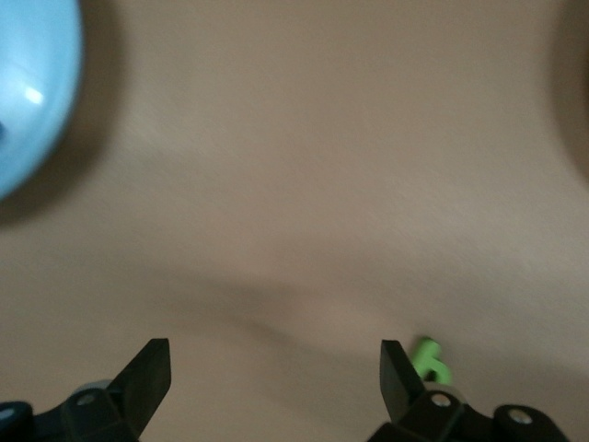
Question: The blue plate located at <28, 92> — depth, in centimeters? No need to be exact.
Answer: Roughly 19 centimeters

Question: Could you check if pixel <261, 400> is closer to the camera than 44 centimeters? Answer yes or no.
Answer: Yes

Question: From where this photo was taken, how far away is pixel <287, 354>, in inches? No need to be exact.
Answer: Roughly 8 inches

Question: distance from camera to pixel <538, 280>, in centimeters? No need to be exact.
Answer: Roughly 21 centimeters

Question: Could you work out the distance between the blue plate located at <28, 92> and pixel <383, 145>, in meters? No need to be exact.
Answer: Roughly 0.20 meters

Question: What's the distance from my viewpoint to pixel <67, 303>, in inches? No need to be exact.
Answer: Roughly 8 inches

